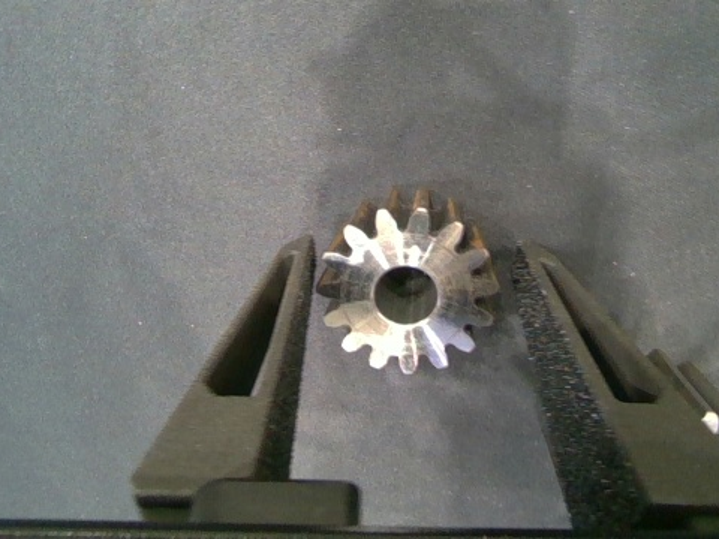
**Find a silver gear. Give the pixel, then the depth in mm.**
(x=406, y=294), 122 mm

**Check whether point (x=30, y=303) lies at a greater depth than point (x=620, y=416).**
yes

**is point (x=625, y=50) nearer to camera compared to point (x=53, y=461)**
yes

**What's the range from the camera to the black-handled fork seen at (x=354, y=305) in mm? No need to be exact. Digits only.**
not visible

